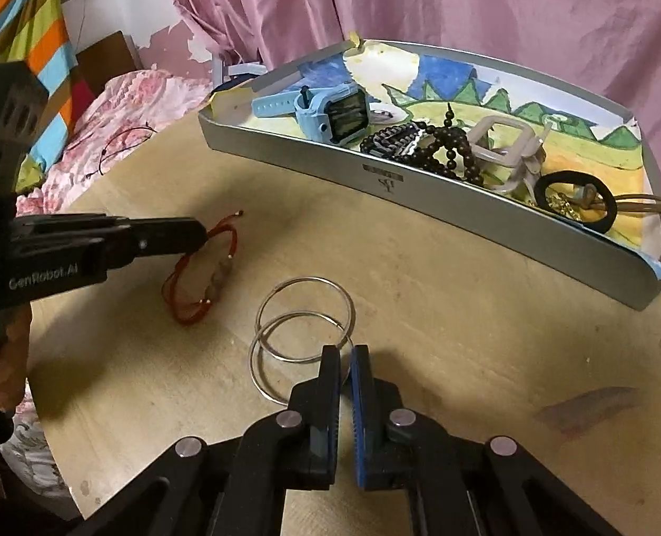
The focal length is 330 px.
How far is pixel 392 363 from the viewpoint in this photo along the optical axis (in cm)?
12.7

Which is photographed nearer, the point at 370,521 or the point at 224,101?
the point at 370,521

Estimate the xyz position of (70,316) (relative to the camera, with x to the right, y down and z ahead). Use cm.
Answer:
(-18.1, 3.2, 17.0)

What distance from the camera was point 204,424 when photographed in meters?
0.120

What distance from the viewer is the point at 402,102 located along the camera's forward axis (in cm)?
26.7

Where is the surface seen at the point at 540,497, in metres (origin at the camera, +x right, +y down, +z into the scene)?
(0.044, 0.048, 0.044)

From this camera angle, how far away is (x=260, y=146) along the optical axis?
21.2cm

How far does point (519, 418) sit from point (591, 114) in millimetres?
306

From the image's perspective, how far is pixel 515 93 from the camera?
25.8 cm

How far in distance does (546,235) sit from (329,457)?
131mm

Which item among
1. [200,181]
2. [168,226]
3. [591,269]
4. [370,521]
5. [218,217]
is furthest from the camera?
[200,181]

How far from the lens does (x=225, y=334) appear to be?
14.7cm

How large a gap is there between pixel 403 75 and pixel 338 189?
0.215 m

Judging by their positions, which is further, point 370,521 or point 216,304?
point 216,304

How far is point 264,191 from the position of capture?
210mm

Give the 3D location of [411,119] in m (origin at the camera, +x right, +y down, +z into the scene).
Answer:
(0.066, -0.123, 0.241)

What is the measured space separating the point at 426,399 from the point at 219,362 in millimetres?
92

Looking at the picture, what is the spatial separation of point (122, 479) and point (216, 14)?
1.329 m

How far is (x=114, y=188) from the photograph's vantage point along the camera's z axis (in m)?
0.263

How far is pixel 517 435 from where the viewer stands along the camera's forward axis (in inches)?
3.87

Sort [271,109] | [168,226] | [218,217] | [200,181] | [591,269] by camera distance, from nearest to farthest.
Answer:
[591,269] < [168,226] < [218,217] < [200,181] < [271,109]

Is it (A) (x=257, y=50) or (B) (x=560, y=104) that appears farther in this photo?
(A) (x=257, y=50)

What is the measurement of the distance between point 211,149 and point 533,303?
274 millimetres
